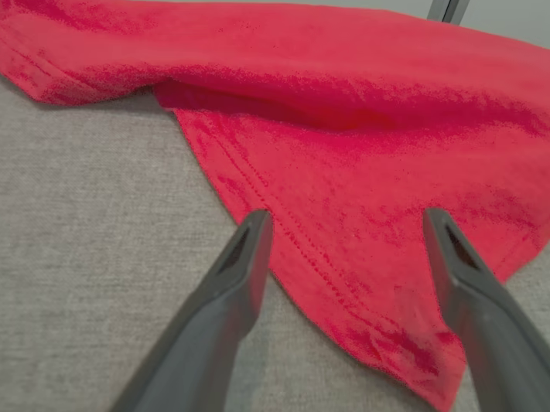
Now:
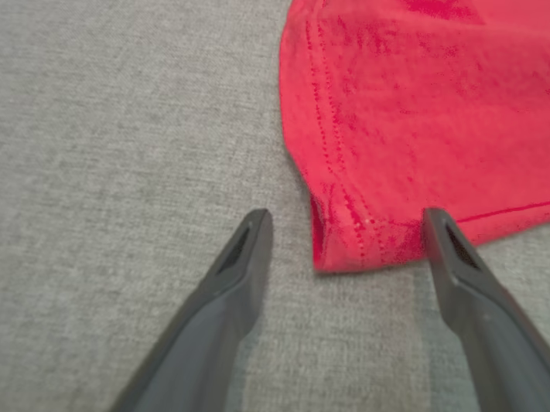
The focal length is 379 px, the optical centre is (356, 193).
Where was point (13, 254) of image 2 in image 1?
out of view
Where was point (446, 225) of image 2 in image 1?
on the gripper
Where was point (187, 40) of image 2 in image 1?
out of view
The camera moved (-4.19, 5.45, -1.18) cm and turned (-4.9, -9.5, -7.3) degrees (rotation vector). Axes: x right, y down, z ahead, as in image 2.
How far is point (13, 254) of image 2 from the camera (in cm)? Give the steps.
In image 1: out of view, so can't triangulate
Estimated depth ≈ 9.3 cm
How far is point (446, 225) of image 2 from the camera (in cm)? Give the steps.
In image 1: it moves with the camera, so can't triangulate
Estimated depth ≈ 9.6 cm
